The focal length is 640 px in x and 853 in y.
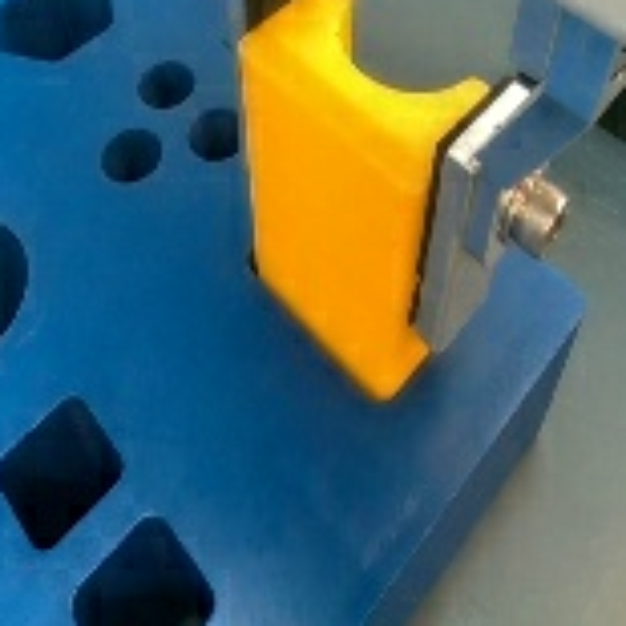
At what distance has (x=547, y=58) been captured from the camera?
0.321ft

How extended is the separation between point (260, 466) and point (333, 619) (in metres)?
0.031

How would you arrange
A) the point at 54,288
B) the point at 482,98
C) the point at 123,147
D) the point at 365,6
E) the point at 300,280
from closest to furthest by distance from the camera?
the point at 482,98 < the point at 300,280 < the point at 54,288 < the point at 123,147 < the point at 365,6

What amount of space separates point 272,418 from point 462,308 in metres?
0.049

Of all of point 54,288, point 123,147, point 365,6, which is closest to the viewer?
point 54,288

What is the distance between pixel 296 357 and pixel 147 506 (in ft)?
0.144

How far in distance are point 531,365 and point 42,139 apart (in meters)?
0.151

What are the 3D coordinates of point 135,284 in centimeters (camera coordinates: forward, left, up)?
(16.8, 4.7, 0.6)

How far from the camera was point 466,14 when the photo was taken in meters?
0.310

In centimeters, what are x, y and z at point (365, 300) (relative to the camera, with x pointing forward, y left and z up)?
(13.3, -1.1, 0.2)

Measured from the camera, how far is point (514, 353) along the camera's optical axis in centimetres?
15.6

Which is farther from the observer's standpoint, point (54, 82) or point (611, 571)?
point (54, 82)

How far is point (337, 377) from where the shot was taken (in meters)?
0.153

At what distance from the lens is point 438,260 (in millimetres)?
117

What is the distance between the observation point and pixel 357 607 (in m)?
0.130

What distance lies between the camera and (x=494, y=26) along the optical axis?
0.305 meters

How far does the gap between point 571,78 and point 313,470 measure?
82 mm

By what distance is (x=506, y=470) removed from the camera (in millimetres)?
184

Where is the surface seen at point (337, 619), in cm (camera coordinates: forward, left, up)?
(12.8, -0.5, -4.7)

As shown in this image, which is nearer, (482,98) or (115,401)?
(482,98)

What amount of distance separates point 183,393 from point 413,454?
0.056 m

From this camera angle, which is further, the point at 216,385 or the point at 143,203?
the point at 143,203

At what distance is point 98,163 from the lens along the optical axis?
19.0cm
